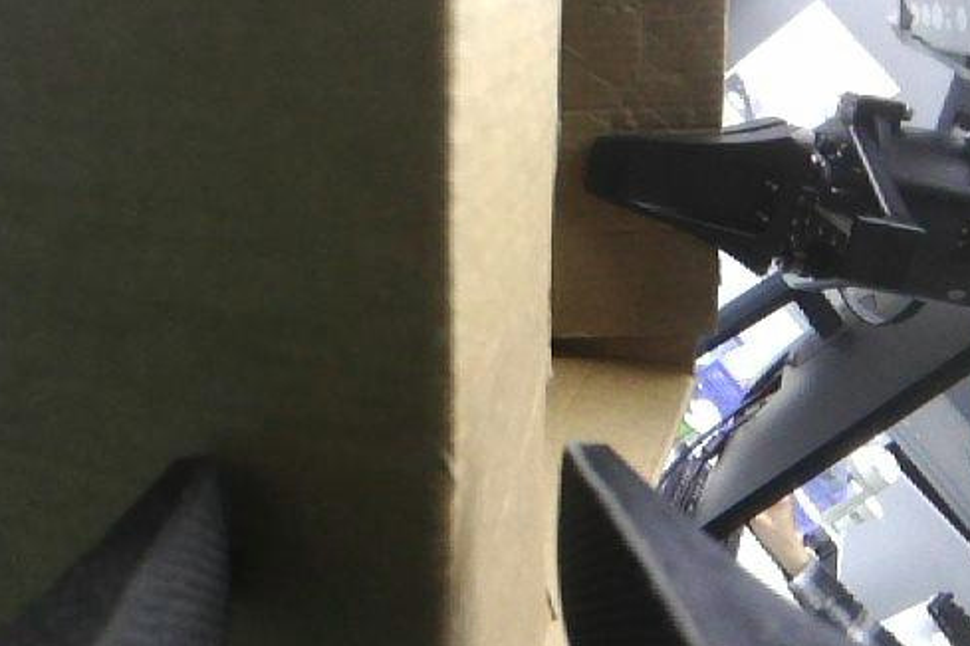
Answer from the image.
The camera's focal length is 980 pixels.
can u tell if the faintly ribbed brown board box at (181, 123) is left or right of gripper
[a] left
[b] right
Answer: [a] left
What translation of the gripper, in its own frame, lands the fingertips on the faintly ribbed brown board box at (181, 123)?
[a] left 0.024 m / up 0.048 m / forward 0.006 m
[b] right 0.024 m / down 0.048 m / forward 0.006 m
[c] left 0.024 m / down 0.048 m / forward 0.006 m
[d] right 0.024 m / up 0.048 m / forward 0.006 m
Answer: [a] left 0.024 m / up 0.048 m / forward 0.006 m
